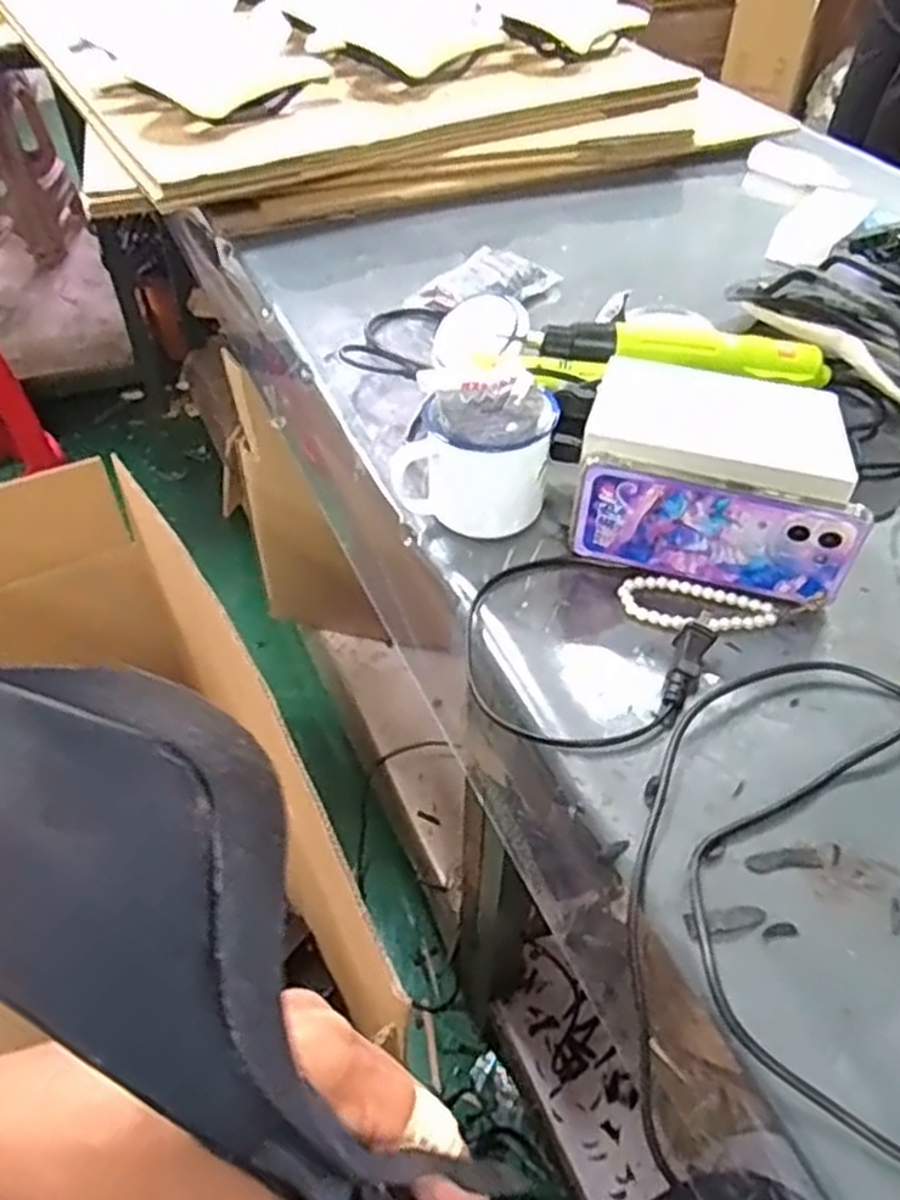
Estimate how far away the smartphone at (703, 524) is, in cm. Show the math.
Opposite edges: (572, 511), (854, 560)
Real size parallel to the image plane: about 17.6 cm
Apparent size = sqrt((854 - 572)^2 + (560 - 511)^2) = 286 px
Focal length: about 850 px
Distance from the camera = focal length * real size / apparent size = 850 * 17.6 / 286 = 52.3 cm
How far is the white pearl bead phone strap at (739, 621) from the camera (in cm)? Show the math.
Opposite edges: (616, 592), (775, 624)
Real size parallel to the image plane: about 10.1 cm
Apparent size = sqrt((775 - 616)^2 + (624 - 592)^2) = 162 px
Distance from the camera = focal length * real size / apparent size = 850 * 10.1 / 162 = 53.0 cm
